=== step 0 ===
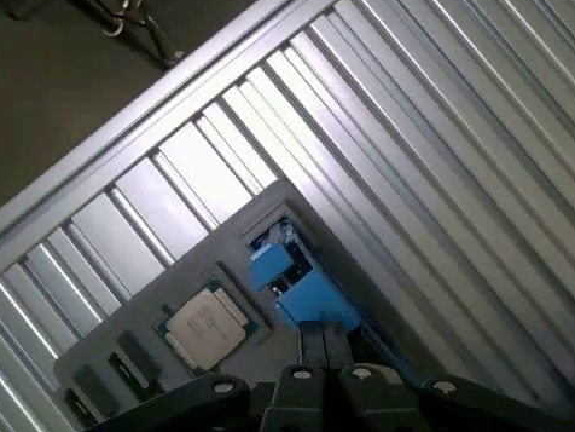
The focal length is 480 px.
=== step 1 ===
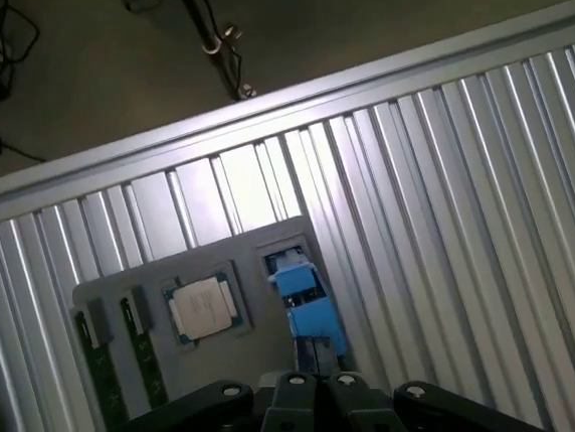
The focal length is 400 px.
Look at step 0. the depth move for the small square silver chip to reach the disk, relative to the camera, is closer
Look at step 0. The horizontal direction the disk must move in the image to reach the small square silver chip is left.
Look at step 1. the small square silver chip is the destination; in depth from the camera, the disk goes farther
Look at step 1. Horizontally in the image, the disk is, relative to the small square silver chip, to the right.
